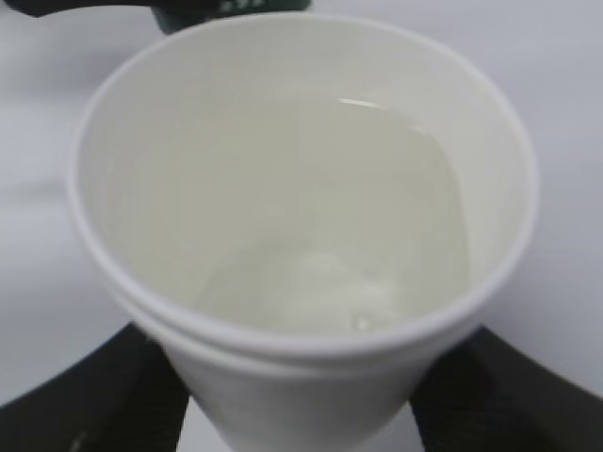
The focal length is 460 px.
Prompt: how far apart pixel <489, 401> and pixel <9, 329>
Report lengths in inches. Number only.
Response: 8.2

Prompt: How much farther from the viewer is pixel <2, 41> than pixel <489, 401>, in inches? Number only.
Response: 10.4

Prompt: Which one is more distant from the lens: pixel <510, 417> or pixel <173, 285>?
Response: pixel <173, 285>

Prompt: Who's farther from the camera here, pixel <138, 408> or pixel <9, 329>?
Response: pixel <9, 329>

Prompt: Find the depth of pixel <580, 397>. Report lengths in inches. Number only.
Response: 2.6

Prompt: I need the actual distance from pixel <2, 41> to pixel <580, 397>, not the on-screen one. Report lengths in inches. Number only.
Response: 15.6

